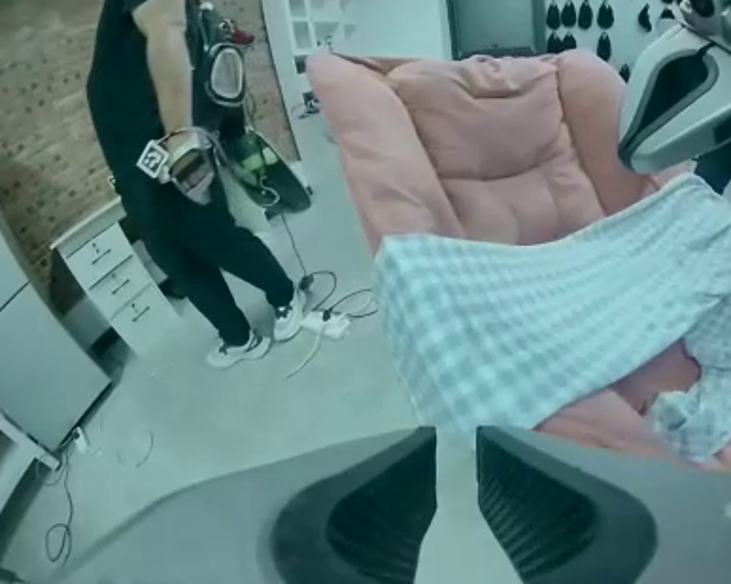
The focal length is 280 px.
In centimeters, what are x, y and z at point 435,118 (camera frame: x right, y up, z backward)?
(9.3, 26.5, -38.3)

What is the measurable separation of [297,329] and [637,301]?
4.006 feet

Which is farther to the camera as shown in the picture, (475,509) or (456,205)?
(475,509)

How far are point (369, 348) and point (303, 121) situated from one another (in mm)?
2243

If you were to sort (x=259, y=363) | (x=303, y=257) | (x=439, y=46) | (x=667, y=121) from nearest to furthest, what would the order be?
(x=667, y=121) < (x=259, y=363) < (x=303, y=257) < (x=439, y=46)

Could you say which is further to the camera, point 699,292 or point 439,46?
point 439,46

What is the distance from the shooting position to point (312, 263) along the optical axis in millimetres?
1724

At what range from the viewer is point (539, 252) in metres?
0.33

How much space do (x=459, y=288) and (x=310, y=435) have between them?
32.05 inches

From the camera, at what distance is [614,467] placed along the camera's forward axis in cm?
5.2

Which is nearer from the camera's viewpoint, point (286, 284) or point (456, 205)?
point (456, 205)

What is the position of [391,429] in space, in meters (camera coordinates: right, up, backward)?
(0.063, -0.407, -0.802)

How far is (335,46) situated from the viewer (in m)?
2.30

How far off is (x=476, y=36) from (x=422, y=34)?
558 millimetres

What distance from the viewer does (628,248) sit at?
314 mm

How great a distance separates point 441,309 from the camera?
228 millimetres

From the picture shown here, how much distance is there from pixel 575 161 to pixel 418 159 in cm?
37.2

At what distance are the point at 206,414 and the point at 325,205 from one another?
189.1cm

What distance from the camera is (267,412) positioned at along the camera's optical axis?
38.93 inches

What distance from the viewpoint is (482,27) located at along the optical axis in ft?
6.66

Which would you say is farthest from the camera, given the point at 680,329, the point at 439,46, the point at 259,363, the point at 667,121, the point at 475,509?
the point at 439,46

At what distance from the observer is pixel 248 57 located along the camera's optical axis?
1997 mm

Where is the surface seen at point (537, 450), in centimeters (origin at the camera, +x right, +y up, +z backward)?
(5.3, -5.3, -7.4)
